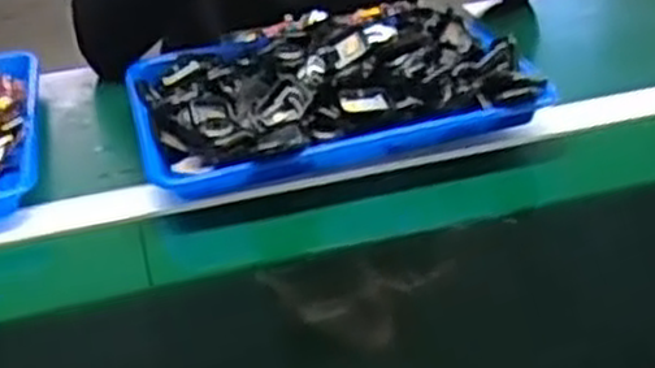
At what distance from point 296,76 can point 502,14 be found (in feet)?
1.209

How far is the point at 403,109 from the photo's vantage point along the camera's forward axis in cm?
75.4

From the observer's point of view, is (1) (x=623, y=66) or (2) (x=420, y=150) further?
(1) (x=623, y=66)

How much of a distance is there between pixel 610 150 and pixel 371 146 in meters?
0.209

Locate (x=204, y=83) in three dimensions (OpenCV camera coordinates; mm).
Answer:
(-103, -84, 815)

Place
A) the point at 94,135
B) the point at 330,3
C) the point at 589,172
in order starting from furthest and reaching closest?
the point at 330,3, the point at 94,135, the point at 589,172

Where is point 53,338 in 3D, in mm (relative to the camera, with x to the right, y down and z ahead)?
(-274, 155, 976)

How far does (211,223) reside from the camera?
0.736 m

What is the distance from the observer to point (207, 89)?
31.34 inches

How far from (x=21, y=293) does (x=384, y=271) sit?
40.8cm

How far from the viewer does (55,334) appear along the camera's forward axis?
979mm

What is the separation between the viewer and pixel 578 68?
1.599 metres

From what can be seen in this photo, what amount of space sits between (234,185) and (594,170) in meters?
0.300

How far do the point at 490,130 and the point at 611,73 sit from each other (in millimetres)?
866

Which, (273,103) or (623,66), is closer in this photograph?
(273,103)

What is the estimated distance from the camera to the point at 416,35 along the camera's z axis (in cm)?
80.9

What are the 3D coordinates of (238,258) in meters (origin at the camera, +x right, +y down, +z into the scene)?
(-0.066, 0.055, 0.728)

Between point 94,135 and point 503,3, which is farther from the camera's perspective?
point 503,3

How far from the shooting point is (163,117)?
0.783 m

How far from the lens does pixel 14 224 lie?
2.404ft

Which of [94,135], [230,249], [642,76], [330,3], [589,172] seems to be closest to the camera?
[230,249]

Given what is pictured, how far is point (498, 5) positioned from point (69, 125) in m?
0.475

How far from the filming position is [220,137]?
730 mm
